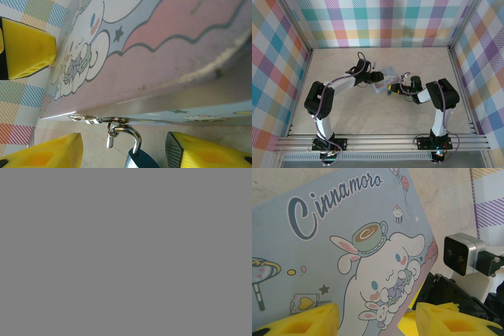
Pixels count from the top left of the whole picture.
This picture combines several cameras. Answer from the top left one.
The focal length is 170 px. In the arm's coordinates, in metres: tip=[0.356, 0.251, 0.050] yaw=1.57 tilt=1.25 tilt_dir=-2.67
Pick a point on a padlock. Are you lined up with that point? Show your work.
Padlock: at (141, 167)
Spot straight below the gripper: (134, 142)
Gap right in the image: about -0.006 m, ignoring height (the point only appears right of the landing spot because of the viewpoint)
Gap up in the image: about -0.012 m
Image right, in the arm's axes = (cos(yaw), sin(yaw)) = (cos(1.57), sin(1.57)) = (0.001, 1.000)
Image up, in the arm's axes = (-sin(yaw), cos(yaw)) = (-1.000, 0.001)
Move = gap right * image right + gap up * image up = -0.006 * (0.001, 1.000) + (-0.012) * (-1.000, 0.001) = (0.012, -0.006) m
Target = tip + move = (0.356, 0.251) + (0.012, -0.006) = (0.368, 0.245) m
Length of the move = sqrt(0.012^2 + (-0.006)^2) = 0.013 m
Lined up (within 0.02 m)? 0.013 < 0.02, so yes
